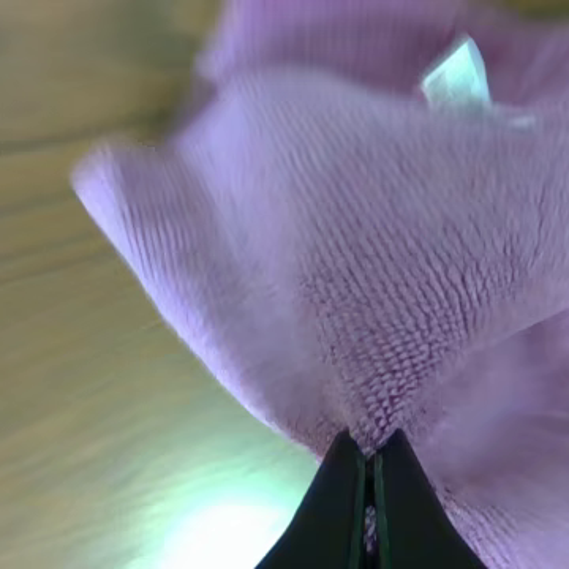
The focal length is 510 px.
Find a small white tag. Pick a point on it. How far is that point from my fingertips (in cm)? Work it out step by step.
Where the fingertips would meet: at (361, 470), depth ≈ 9.5 cm
Small white tag: at (457, 73), depth ≈ 19.5 cm
Forward = object depth - fingertip depth = 19.5 - 9.5 = 10.0 cm
Right of the fingertips ≈ 3.7 cm
Down from the fingertips ≈ -11.4 cm
Straight-line distance = √(forward² + right² + down²) = √(10.0² + 3.7² + (-11.4)²) = 15.6 cm
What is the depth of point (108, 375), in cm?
21.3
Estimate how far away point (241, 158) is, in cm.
19.3
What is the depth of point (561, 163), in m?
0.19
